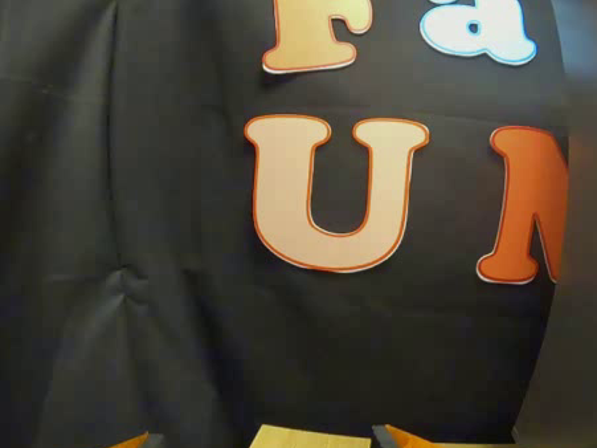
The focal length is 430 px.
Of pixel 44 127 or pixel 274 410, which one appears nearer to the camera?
pixel 44 127

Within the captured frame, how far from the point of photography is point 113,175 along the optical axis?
78.5 centimetres

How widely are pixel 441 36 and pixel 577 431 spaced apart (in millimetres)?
791

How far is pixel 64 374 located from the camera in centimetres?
64.7

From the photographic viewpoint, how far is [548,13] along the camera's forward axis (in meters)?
0.684

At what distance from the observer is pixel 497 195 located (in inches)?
27.44

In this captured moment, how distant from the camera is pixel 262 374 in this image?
2.693ft

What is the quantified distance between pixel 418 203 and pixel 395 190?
5.1 cm

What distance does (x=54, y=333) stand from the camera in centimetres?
63.5

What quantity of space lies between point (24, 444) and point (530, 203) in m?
1.028

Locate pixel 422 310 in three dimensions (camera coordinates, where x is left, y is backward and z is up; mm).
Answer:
(-232, -741, -178)

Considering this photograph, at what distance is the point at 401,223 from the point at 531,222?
0.243 metres

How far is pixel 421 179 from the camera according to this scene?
0.733m

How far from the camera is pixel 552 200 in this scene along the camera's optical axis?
0.662 m

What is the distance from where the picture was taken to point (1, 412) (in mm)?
506

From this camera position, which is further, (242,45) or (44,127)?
(242,45)

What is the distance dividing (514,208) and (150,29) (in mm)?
846

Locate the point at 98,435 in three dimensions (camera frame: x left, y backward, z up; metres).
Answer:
(0.396, -0.682, -0.481)

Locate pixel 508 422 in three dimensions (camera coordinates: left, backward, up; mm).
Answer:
(-449, -711, -453)

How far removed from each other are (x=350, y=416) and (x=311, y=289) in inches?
12.51
